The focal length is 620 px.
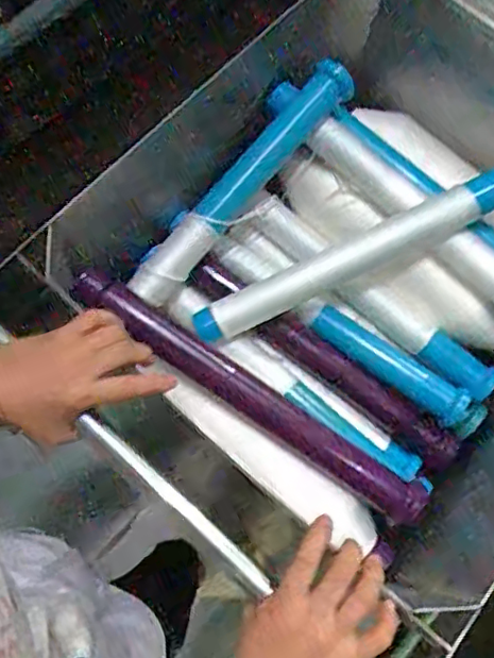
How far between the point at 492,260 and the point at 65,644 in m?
0.619

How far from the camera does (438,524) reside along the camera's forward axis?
67.5 centimetres

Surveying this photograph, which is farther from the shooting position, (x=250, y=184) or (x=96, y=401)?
(x=250, y=184)

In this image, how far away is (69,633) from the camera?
0.567m

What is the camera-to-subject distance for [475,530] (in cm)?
67.9

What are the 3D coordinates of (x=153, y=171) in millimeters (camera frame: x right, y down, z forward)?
(-93, -156, 609)

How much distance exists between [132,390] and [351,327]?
1.208 ft

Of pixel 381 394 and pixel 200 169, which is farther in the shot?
pixel 381 394

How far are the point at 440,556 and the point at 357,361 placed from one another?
9.47 inches

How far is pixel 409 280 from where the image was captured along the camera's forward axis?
774 millimetres

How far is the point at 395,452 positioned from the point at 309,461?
5.16 inches

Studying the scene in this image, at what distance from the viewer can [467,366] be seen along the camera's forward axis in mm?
794

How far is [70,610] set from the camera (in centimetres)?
57.1

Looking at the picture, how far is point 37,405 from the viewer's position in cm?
49.7

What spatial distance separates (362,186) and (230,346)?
277 millimetres

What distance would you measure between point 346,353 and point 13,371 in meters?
0.436

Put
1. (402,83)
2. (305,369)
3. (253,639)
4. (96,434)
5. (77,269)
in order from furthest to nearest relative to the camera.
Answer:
1. (402,83)
2. (305,369)
3. (77,269)
4. (96,434)
5. (253,639)

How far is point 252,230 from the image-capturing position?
81.0 cm

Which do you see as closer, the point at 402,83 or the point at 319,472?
the point at 319,472

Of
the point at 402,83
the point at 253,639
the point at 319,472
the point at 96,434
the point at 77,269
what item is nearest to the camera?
the point at 253,639

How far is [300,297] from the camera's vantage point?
28.97 inches

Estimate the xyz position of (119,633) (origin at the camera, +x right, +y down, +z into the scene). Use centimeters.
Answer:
(-13.4, 31.9, 66.4)

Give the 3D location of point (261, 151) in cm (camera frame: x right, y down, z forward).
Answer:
(1.8, -21.0, 72.6)
